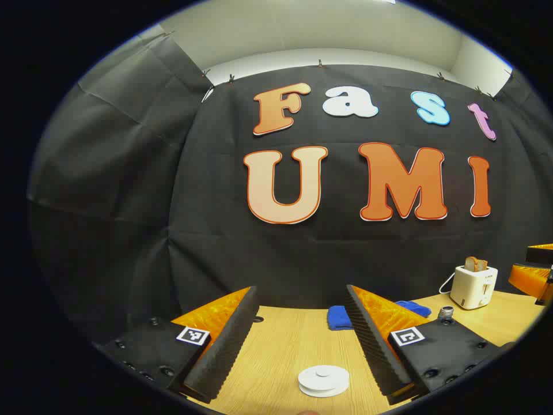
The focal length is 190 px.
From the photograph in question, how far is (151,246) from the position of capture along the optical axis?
567 millimetres

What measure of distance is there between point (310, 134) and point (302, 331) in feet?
2.591

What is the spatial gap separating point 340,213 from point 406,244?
278mm

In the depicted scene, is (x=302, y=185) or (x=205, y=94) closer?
(x=302, y=185)

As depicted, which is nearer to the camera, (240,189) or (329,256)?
(329,256)

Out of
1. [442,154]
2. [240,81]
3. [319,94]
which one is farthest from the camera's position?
[240,81]

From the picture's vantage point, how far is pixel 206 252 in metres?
0.689

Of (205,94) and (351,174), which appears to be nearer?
(351,174)

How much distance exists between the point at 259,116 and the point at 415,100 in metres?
0.730

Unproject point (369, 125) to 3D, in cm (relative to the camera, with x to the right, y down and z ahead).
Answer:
(35.1, -37.1, 58.6)

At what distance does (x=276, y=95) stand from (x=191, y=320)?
91.6cm

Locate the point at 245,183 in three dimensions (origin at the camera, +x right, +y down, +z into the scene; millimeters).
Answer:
(-120, -107, 701)

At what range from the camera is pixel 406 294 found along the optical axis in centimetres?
50.2

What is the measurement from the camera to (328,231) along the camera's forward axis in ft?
2.013

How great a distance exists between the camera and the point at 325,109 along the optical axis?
2.121 feet

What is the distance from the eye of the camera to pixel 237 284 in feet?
2.202

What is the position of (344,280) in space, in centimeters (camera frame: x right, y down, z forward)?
(24.0, 30.2, 58.8)

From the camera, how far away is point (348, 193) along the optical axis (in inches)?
23.43

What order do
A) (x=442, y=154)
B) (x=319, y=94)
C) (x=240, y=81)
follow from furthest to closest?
(x=240, y=81), (x=319, y=94), (x=442, y=154)

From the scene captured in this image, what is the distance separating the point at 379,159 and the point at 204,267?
819 millimetres

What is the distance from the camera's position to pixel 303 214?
64.3cm

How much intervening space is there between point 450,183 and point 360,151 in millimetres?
387

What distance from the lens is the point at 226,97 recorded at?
0.760 metres
